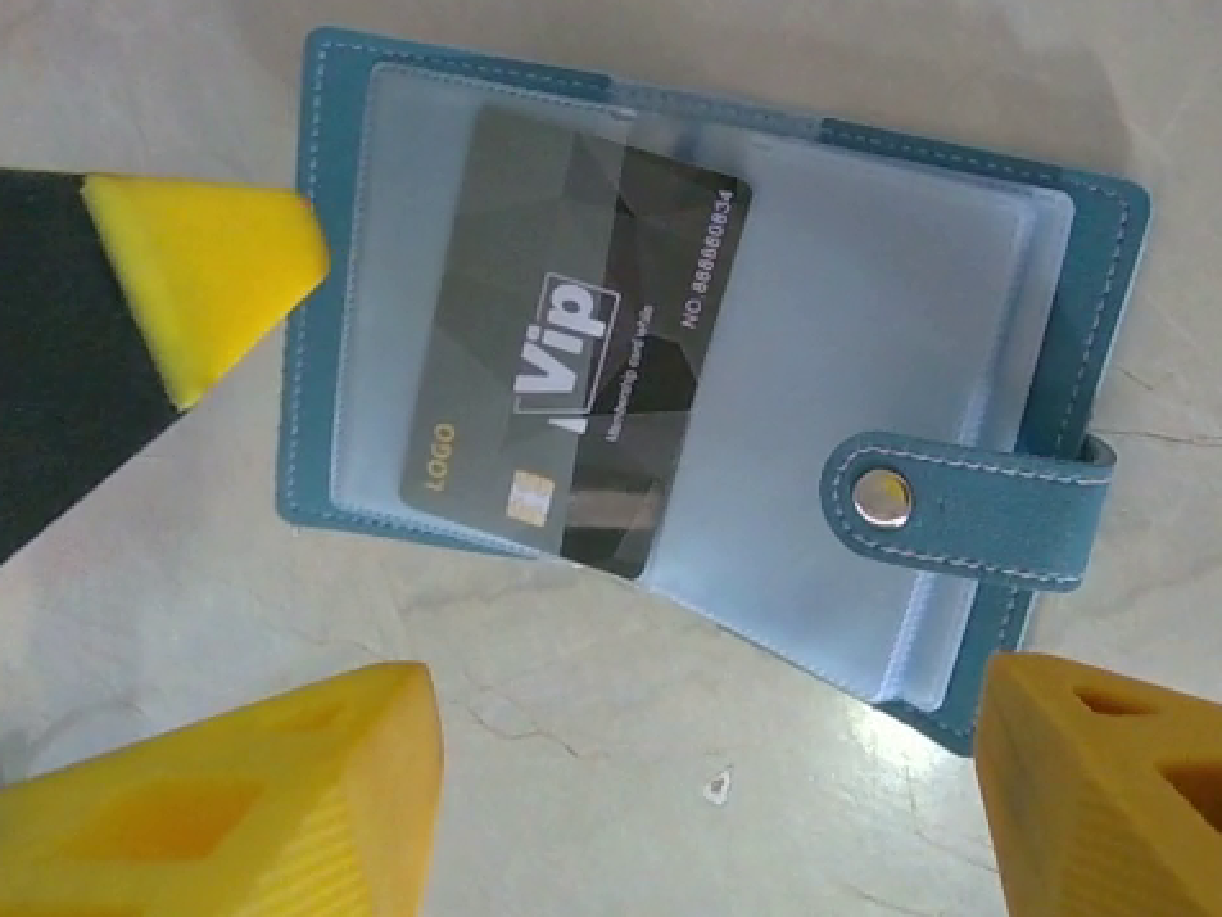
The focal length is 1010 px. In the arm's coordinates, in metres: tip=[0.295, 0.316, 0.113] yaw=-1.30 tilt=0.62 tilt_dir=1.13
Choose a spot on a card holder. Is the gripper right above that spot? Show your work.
Card holder: pixel (869, 317)
Spot straight below the gripper: (932, 525)
Error right in the picture ≈ -0.018 m
Error up in the picture ≈ 0.032 m
Picture right, in the arm's axes = (cos(yaw), sin(yaw)) = (cos(-1.30), sin(-1.30)) = (0.267, -0.964)
Picture up, in the arm's axes = (-sin(yaw), cos(yaw)) = (0.964, 0.267)
Move = error right × picture right + error up × picture up = -0.018 × (0.267, -0.964) + 0.032 × (0.964, 0.267) = (0.026, 0.026) m
Target = tip + move = (0.295, 0.316) + (0.026, 0.026) = (0.321, 0.342) m
Distance to move = √(0.026² + 0.026²) = 0.037 m
Lined up (within 0.02 m)? 0.037 ≥ 0.02, so no
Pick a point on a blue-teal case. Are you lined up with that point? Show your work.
Blue-teal case: pixel (999, 517)
Spot straight below the gripper: (932, 525)
Error right in the picture ≈ 0.010 m
Error up in the picture ≈ 0.001 m
Picture right, in the arm's axes = (cos(yaw), sin(yaw)) = (cos(-1.30), sin(-1.30)) = (0.267, -0.964)
Picture up, in the arm's axes = (-sin(yaw), cos(yaw)) = (0.964, 0.267)
Move = error right × picture right + error up × picture up = 0.010 × (0.267, -0.964) + 0.001 × (0.964, 0.267) = (0.004, -0.009) m
Target = tip + move = (0.295, 0.316) + (0.004, -0.009) = (0.299, 0.307) m
Distance to move = √(0.004² + (-0.009)²) = 0.010 m
Lined up (within 0.02 m)? 0.010 < 0.02, so yes
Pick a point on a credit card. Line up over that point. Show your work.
Credit card: pixel (594, 247)
Spot straight below the gripper: (932, 525)
Error right in the picture ≈ -0.070 m
Error up in the picture ≈ 0.045 m
Picture right, in the arm's axes = (cos(yaw), sin(yaw)) = (cos(-1.30), sin(-1.30)) = (0.267, -0.964)
Picture up, in the arm's axes = (-sin(yaw), cos(yaw)) = (0.964, 0.267)
Move = error right × picture right + error up × picture up = -0.070 × (0.267, -0.964) + 0.045 × (0.964, 0.267) = (0.025, 0.079) m
Target = tip + move = (0.295, 0.316) + (0.025, 0.079) = (0.320, 0.395) m
Distance to move = √(0.025² + 0.079²) = 0.083 m
Lined up before moving (within 0.02 m)? 0.083 ≥ 0.02, so no
